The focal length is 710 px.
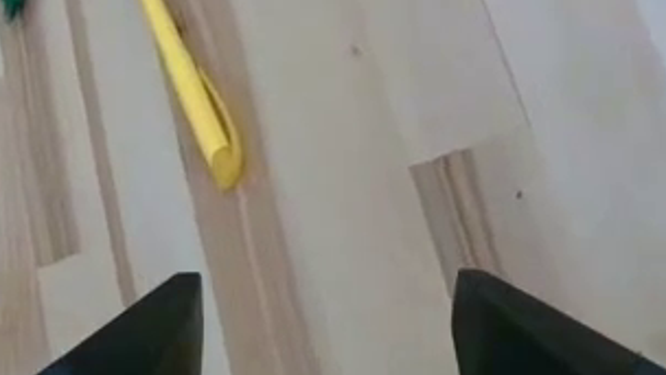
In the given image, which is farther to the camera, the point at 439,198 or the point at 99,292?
the point at 99,292

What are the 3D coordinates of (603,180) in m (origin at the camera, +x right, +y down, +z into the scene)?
(0.085, -0.002, 0.237)

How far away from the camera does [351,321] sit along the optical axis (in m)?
0.261

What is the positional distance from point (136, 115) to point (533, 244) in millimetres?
172

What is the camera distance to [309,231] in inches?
10.65

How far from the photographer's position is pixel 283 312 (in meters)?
0.270

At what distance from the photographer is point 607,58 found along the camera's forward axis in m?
0.242

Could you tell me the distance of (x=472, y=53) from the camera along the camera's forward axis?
10.15 inches

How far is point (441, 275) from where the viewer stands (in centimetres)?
25.2

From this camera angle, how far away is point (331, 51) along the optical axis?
0.909ft

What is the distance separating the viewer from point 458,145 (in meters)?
0.255

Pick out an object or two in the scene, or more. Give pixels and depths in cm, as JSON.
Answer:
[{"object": "yellow pen", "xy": [178, 58], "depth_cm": 29.3}]

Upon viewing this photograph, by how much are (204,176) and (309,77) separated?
0.194 ft

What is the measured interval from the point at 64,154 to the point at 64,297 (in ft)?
0.214

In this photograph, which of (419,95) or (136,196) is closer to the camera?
(419,95)

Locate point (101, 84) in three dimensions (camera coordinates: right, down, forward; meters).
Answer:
(-0.106, -0.047, 0.314)

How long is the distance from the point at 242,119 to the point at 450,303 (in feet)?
0.356
